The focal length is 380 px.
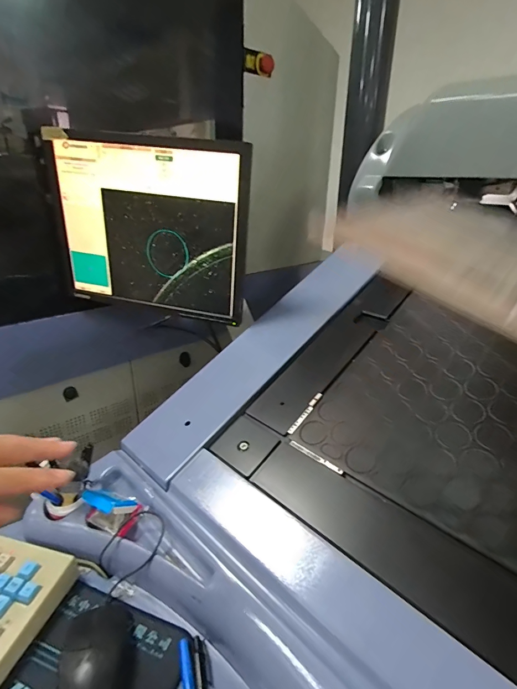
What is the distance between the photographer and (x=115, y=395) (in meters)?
1.030

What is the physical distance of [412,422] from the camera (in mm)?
475

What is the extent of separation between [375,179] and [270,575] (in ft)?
2.348

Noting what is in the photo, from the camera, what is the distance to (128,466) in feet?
1.821

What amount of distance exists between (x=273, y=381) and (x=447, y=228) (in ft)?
1.553

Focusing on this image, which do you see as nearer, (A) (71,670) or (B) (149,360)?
(A) (71,670)

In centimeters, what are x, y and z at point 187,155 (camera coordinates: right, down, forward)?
(-11.8, -31.7, 63.2)

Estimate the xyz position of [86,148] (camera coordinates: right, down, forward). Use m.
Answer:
(-0.300, -0.342, 0.659)

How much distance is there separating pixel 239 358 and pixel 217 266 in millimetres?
170

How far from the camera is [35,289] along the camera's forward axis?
35.34 inches

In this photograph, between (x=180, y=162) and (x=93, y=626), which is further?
(x=180, y=162)

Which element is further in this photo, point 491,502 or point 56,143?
point 56,143

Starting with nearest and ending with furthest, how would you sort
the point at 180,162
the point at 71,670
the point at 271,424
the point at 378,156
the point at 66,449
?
the point at 66,449 → the point at 71,670 → the point at 271,424 → the point at 180,162 → the point at 378,156

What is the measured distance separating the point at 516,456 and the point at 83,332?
2.750 feet

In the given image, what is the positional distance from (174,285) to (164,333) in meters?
0.310

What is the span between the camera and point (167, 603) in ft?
1.371

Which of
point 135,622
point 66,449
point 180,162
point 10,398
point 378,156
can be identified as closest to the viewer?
point 66,449

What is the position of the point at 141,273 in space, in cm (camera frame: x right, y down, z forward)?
(-22.7, -13.7, 73.3)

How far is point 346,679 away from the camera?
1.250ft

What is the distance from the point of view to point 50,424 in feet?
3.126

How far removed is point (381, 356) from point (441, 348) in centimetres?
8.4

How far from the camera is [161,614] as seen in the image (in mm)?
424

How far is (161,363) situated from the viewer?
3.505 feet
